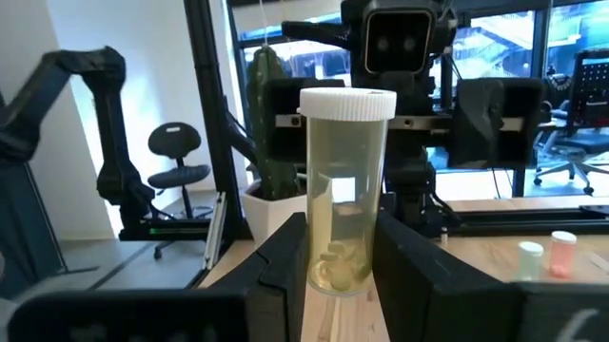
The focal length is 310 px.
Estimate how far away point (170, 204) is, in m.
3.04
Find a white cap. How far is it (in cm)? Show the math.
Pixel: (330, 104)
Edges: (300, 104), (395, 104)
Size in pixels = 395 - 300 = 95 px
Actual size ≈ 2.6 cm
Depth = focal length × actual size / size in pixels = 310 × 2.6 / 95 = 8.5 cm
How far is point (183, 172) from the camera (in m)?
2.41
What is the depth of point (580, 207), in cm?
59.2
